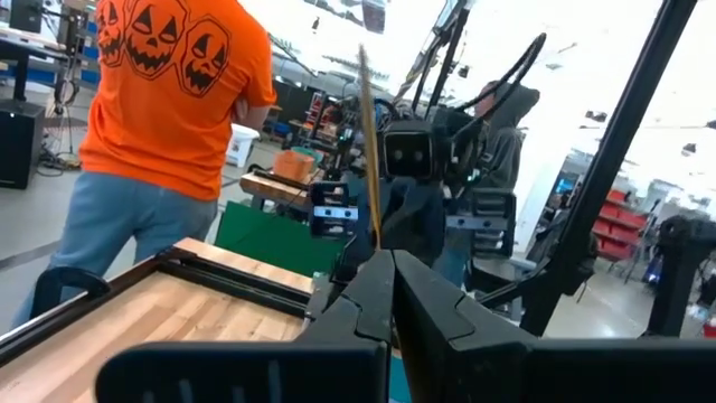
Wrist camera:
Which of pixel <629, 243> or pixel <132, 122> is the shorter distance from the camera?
pixel <132, 122>
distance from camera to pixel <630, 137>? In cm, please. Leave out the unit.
61
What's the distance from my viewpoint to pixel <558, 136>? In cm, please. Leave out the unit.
400
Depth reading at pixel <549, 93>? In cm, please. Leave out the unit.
406
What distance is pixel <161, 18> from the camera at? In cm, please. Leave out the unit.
91
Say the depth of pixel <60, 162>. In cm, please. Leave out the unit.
343
